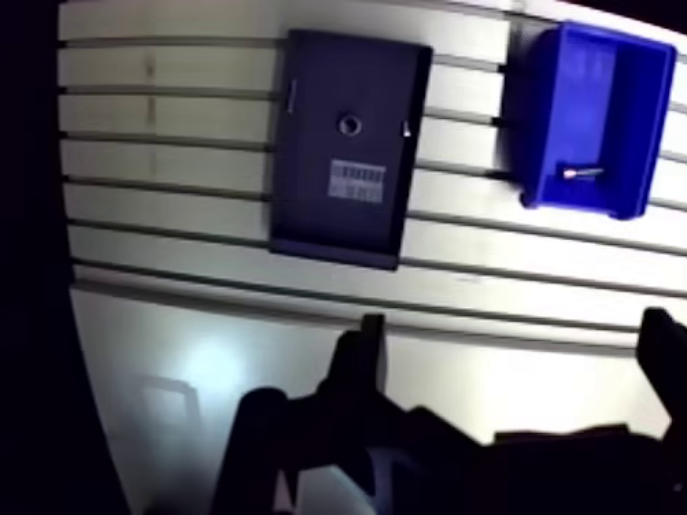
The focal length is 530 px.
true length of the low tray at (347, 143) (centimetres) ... 21
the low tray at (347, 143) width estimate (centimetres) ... 13
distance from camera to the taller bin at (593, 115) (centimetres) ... 46
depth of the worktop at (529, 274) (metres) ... 0.54
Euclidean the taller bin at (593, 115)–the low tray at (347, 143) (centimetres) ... 23
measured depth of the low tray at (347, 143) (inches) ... 19
